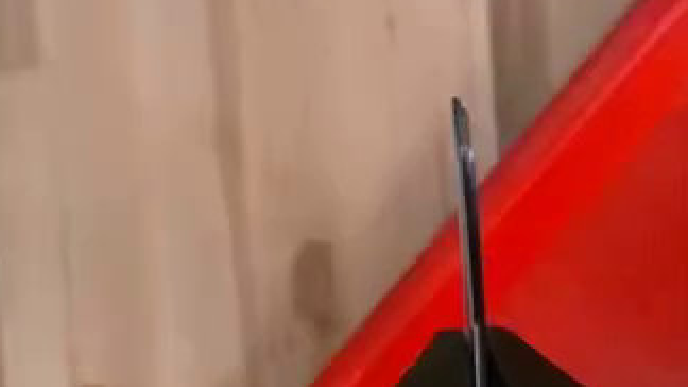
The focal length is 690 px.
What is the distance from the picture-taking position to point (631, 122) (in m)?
0.17

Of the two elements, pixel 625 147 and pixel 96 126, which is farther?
pixel 96 126

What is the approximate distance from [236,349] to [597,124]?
0.15 meters

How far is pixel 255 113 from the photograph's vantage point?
24.1 centimetres

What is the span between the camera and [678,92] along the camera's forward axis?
0.17m

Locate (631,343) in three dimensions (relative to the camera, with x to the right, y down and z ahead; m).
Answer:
(0.078, 0.040, 0.177)

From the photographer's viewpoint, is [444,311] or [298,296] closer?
[444,311]

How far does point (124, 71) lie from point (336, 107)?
3.62 inches

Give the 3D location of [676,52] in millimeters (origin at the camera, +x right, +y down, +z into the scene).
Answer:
(81, -34, 162)

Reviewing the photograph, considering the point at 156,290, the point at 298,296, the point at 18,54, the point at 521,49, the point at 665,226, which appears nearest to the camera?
the point at 665,226

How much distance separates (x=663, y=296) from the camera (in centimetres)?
17.4

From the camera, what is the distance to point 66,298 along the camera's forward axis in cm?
28.4

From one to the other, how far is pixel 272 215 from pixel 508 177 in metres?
0.09

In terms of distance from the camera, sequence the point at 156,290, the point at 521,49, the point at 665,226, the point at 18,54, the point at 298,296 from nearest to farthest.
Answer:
the point at 665,226
the point at 521,49
the point at 298,296
the point at 156,290
the point at 18,54

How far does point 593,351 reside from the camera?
182 mm

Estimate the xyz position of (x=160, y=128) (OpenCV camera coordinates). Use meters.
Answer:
(-0.066, -0.023, 0.261)

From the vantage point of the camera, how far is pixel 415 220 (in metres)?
0.21

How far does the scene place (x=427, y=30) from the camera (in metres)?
0.21

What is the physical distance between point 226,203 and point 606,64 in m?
0.14

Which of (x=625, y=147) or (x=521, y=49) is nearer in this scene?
(x=625, y=147)

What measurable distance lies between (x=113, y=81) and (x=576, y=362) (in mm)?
195

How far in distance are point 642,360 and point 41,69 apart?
0.814 ft

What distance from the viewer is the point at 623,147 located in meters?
0.17
